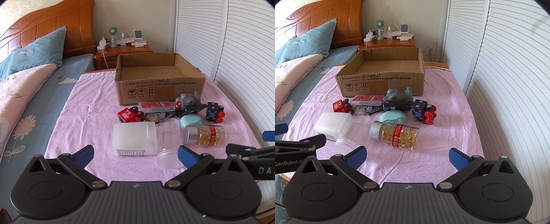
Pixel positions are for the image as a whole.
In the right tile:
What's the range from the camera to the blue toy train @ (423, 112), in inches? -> 10.6 inches
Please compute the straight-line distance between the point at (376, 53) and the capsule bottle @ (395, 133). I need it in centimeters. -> 41.3 centimeters
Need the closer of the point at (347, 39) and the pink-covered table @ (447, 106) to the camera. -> The pink-covered table @ (447, 106)
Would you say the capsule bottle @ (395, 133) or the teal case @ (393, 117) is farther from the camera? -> The teal case
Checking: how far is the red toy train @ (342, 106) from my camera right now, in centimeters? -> 29.6 centimeters
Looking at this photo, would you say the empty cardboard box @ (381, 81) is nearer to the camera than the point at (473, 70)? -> Yep
